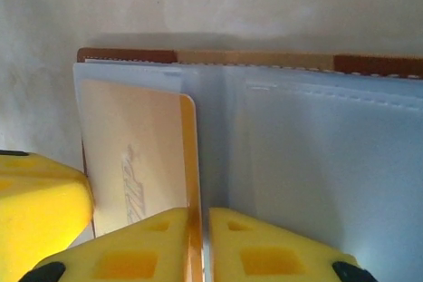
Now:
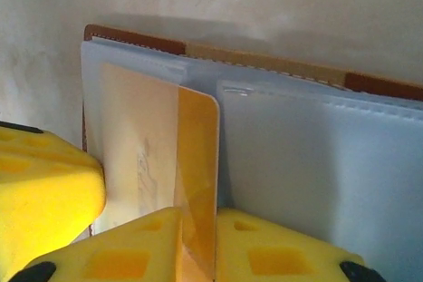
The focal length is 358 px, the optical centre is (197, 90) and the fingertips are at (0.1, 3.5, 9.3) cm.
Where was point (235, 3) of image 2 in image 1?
out of view
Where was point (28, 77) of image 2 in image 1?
[29, 95]
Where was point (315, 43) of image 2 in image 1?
[343, 34]
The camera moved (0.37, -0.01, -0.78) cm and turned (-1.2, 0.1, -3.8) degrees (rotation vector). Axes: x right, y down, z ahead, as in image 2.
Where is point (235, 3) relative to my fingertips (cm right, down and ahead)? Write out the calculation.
In image 1: out of view, so can't triangulate
Depth by eye: about 9.0 cm
Right of the camera = (x - centre x) * depth / focal length = (235 - 197) * 9.0 / 358 = 1.0 cm
Down from the camera = (y - centre y) * depth / focal length = (3 - 90) * 9.0 / 358 = -2.2 cm
From the fingertips = (right, down, depth) - fingertips = (1.0, -2.2, 9.0) - (0.1, 3.5, 9.3) = (0.9, -5.7, -0.3) cm
If I closed now, would that point be between the fingertips? no
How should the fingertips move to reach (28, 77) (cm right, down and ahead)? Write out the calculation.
In image 1: (29, 95)
Lens distortion: small
Without the rotation = (29, 95) rotated by (1.2, -0.1, 3.8) degrees = (28, 76)
Shift in y = 76 - 77 = -1 px, too small to triangulate
Depth by eye: about 19.8 cm
Right of the camera = (x - centre x) * depth / focal length = (28 - 197) * 19.8 / 358 = -9.3 cm
Down from the camera = (y - centre y) * depth / focal length = (77 - 90) * 19.8 / 358 = -0.7 cm
From the fingertips = (right, down, depth) - fingertips = (-9.3, -0.7, 19.8) - (0.1, 3.5, 9.3) = (-9.4, -4.2, 10.5) cm
If I closed now, would that point be between the fingertips? no
